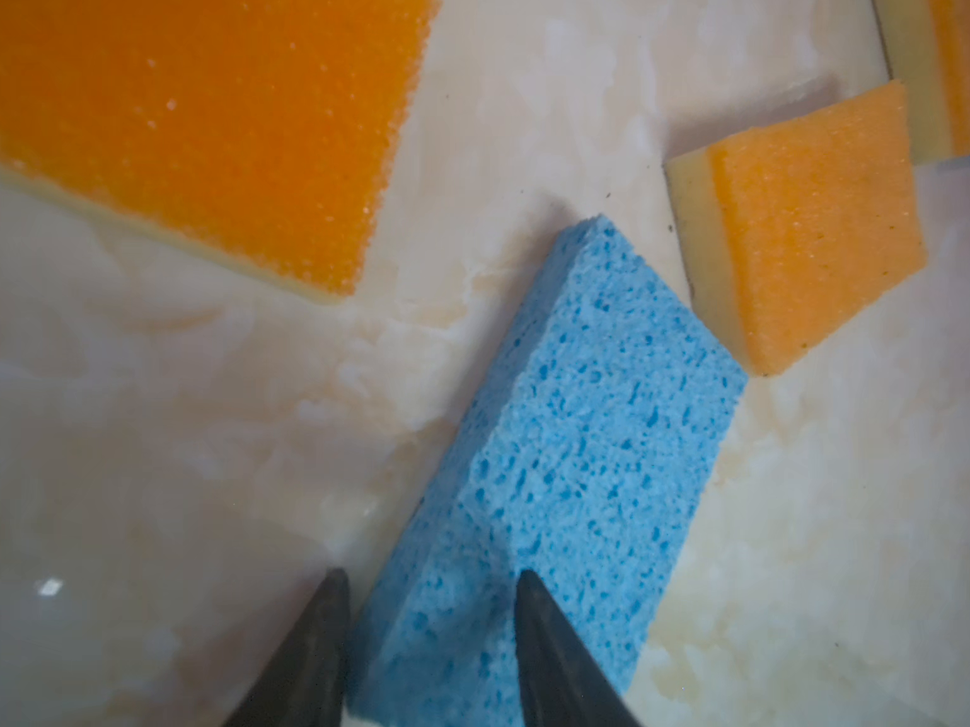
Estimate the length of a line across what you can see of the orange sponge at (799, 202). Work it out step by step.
Actual span: about 6.9 cm
Endpoints: (774, 125), (840, 325)
Span in pixels = sqrt((840 - 774)^2 + (325 - 125)^2) = 211 px
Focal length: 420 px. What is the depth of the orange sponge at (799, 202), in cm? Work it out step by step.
Distance = focal length * actual span / span in pixels = 420 * 6.9 / 211 = 13.7 cm
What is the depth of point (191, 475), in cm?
8.3
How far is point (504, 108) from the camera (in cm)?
11.0
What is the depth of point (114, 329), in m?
0.078
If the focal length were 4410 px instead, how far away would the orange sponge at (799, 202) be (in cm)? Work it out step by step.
Distance = focal length * actual span / span in pixels = 4410 * 6.9 / 211 = 144.2 cm
